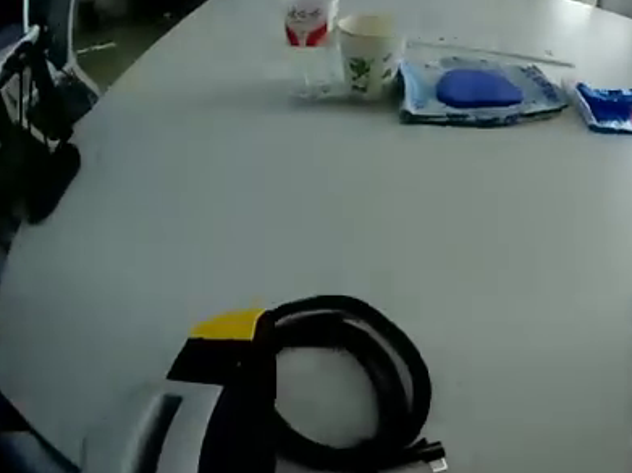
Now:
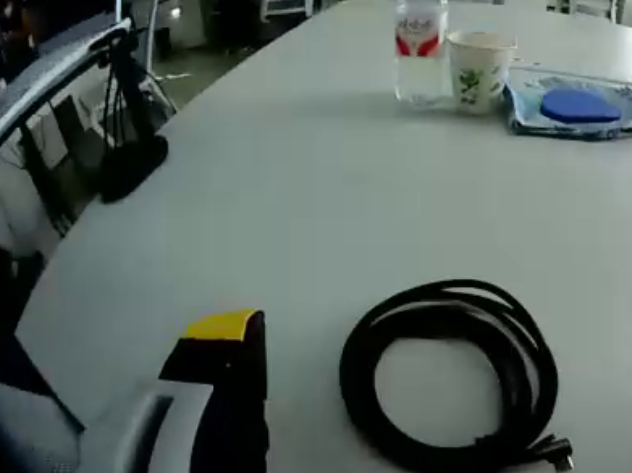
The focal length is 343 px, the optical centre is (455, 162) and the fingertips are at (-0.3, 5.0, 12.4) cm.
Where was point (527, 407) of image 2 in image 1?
[403, 412]
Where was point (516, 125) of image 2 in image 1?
[406, 114]
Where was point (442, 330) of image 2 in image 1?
[323, 338]
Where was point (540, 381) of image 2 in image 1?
[414, 388]
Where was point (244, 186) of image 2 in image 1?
[152, 192]
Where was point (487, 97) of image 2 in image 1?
[379, 84]
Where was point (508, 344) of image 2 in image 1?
[382, 353]
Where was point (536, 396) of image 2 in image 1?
[410, 401]
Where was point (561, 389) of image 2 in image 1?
[436, 394]
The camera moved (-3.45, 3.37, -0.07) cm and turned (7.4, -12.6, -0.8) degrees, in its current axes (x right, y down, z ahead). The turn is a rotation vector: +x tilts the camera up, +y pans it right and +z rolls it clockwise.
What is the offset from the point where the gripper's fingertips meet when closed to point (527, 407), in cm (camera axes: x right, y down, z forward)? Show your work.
Same point in image 1: (403, 412)
Lens distortion: too large to triangulate
Depth by eye: about 13.0 cm
Right of the camera: about 3.4 cm
Down from the camera: about 11.7 cm
From the fingertips = (right, down, depth) - fingertips = (3.4, 11.7, 13.0) - (-0.3, 5.0, 12.4) = (3.7, 6.7, 0.6) cm
Would the fingertips close on that exact spot? no
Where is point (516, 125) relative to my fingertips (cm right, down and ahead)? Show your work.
Same point in image 1: (406, 114)
Lens distortion: small
Without the rotation = (406, 114) rotated by (-7.4, 12.6, 0.8) degrees = (482, 159)
Disparity in x = 482 - 516 = -34 px
Pixels from centre = 482 - 455 = 27 px
Depth = (focal length * move right - pixels from centre * move ahead) / disparity = (343 * (-3.45) - 27 * (-0.07)) / (-34) = (-1183.35 - (-1.89)) / (-34) = -1181.46 / (-34) = 34.7 cm
Right of the camera: about 6.2 cm
Down from the camera: about -3.9 cm
From the fingertips = (right, down, depth) - fingertips = (6.2, -3.9, 34.7) - (-0.3, 5.0, 12.4) = (6.5, -8.9, 22.3) cm
Would the fingertips close on that exact spot? no
